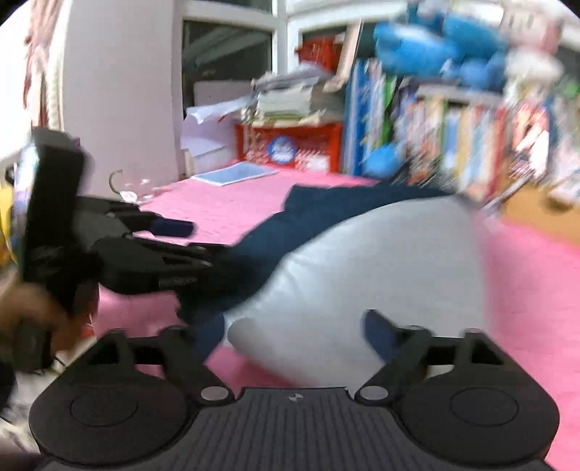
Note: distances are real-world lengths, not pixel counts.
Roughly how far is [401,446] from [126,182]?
703 millimetres

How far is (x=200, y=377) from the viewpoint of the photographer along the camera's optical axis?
62mm

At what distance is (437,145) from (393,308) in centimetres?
46.3

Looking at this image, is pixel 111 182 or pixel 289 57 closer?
pixel 111 182

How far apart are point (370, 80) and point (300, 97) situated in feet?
0.511

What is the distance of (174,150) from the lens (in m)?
0.636

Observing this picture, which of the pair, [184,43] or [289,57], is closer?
[184,43]

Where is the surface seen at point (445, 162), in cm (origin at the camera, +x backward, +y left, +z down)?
(-48.1, -31.0, -18.1)

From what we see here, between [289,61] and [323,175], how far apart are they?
0.528 m

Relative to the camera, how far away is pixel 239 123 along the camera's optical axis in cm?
71.3

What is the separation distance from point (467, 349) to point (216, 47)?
899 mm

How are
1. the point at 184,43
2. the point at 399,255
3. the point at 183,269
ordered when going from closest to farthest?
1. the point at 183,269
2. the point at 399,255
3. the point at 184,43

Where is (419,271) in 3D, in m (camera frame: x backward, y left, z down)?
(-0.189, -0.092, 0.016)

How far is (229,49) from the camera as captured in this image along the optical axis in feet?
2.168

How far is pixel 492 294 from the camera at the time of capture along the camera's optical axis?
221 millimetres

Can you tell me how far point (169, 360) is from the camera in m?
0.068

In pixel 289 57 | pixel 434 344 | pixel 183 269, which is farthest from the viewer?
pixel 289 57

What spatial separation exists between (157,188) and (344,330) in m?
0.607

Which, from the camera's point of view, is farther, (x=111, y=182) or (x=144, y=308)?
(x=111, y=182)

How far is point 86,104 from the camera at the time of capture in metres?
0.418

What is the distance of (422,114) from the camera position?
1.520 ft

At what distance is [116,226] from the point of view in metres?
0.155

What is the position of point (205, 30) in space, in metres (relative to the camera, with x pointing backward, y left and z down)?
(-0.575, 0.266, -0.649)
